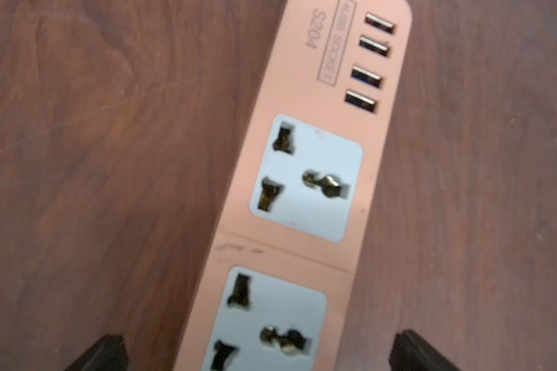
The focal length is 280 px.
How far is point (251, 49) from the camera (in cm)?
13.0
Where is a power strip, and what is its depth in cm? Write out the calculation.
Location: (304, 191)
Opposite edges: (229, 187), (366, 221)
Apparent span = sqrt((366 - 229)**2 + (221 - 187)**2) = 141 px
Actual span ~ 4.9 cm
Depth = focal length * actual span / apparent span = 280 * 4.9 / 141 = 9.7 cm
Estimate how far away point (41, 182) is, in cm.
10.9
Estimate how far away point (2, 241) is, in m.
0.104
